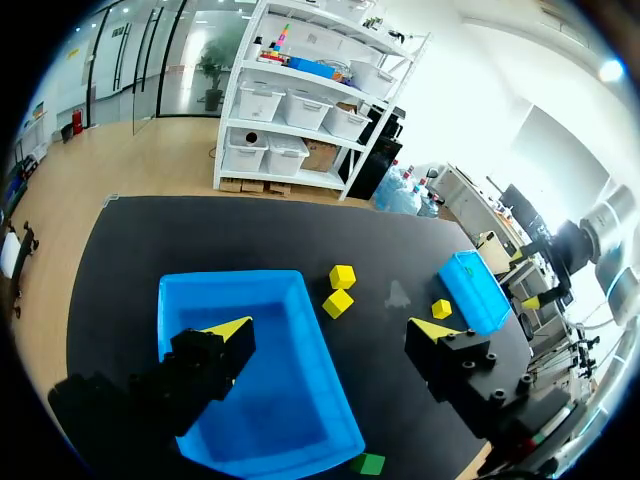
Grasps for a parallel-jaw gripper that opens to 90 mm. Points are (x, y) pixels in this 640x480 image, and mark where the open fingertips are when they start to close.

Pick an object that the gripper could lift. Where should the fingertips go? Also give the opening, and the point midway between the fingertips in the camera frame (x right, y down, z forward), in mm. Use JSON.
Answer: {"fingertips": [[324, 294], [346, 317]], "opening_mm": 51, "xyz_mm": [9, 95, 316]}

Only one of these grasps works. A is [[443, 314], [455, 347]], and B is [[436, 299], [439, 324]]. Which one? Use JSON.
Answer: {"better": "B", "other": "finger_hits_object"}

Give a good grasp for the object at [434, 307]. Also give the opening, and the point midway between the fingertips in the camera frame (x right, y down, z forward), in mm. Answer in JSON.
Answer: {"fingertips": [[431, 295], [445, 328]], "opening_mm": 82, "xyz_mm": [235, 145, 395]}

